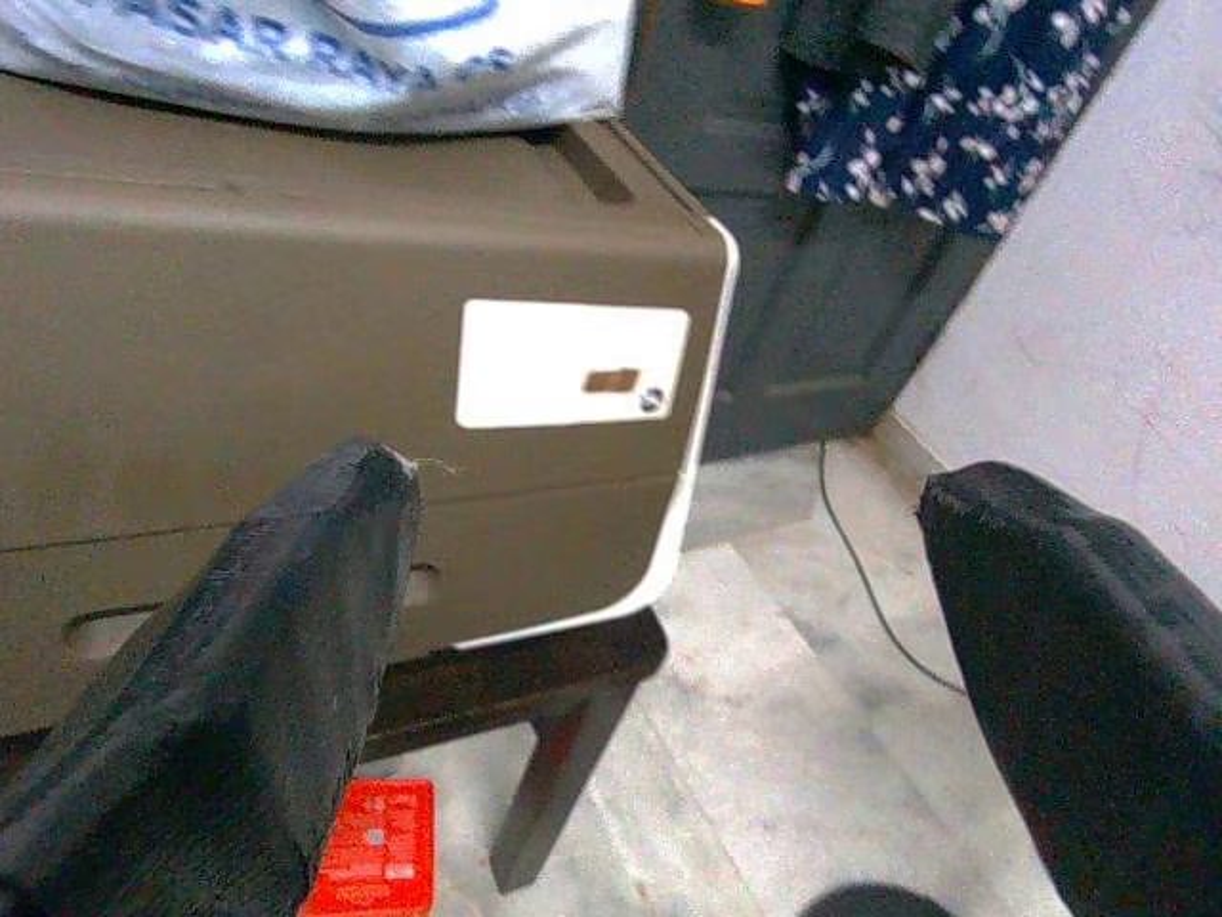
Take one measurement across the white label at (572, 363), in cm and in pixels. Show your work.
Real size ≈ 5.0 cm
Opposite edges: (572, 304), (572, 423)
Size in the image = 423 - 304 = 119 px
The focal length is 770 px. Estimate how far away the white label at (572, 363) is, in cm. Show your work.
Distance from the camera = focal length * real size / size in the image = 770 * 5.0 / 119 = 32.4 cm
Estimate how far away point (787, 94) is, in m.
0.899
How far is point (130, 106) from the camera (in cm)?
31.1
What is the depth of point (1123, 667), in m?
0.065
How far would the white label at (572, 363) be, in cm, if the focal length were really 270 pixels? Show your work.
Distance from the camera = focal length * real size / size in the image = 270 * 5.0 / 119 = 11.3 cm
